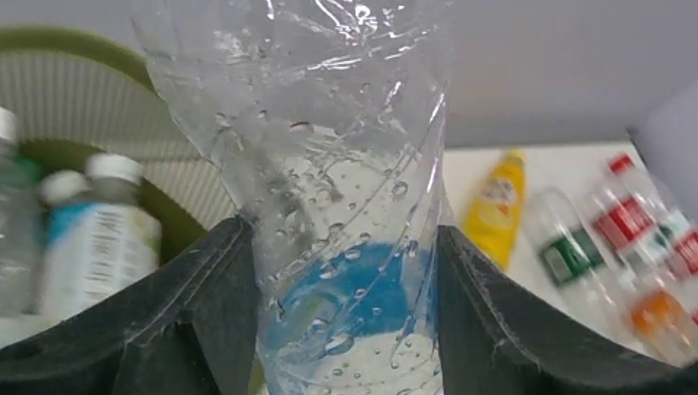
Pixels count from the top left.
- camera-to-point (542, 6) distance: 66.0 cm
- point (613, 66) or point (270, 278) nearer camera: point (270, 278)
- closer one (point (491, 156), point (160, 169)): point (160, 169)
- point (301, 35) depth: 13.9 cm
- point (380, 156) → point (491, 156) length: 75.1 cm
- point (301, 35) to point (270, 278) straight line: 5.4 cm
